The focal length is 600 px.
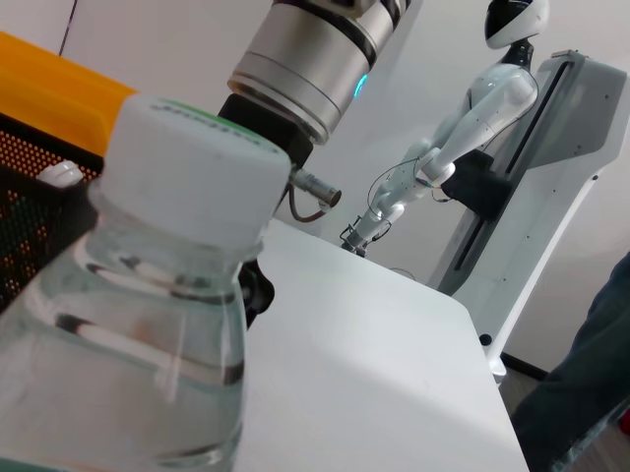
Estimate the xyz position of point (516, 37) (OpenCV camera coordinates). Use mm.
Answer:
(631, -609, 1836)

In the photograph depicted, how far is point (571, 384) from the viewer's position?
130.9cm

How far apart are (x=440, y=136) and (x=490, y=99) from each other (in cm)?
23.7

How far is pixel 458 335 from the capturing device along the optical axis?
2.013 feet

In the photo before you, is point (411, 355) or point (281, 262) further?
point (281, 262)

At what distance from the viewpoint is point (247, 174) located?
10.0 cm

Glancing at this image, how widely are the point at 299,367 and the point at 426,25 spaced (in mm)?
2262

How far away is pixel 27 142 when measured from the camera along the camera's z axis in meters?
0.311

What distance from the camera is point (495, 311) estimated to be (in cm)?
190.4

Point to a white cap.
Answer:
[60, 174]

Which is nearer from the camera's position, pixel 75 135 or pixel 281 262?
pixel 75 135

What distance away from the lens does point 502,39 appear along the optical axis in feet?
6.086

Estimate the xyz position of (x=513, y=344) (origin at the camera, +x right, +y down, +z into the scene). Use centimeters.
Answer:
(92.1, 48.0, 271.1)

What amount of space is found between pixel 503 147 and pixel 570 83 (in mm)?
268

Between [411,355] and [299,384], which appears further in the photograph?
[411,355]

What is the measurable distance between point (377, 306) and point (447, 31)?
2079mm

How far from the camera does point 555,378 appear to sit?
4.441 ft

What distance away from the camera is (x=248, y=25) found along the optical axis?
0.750 metres
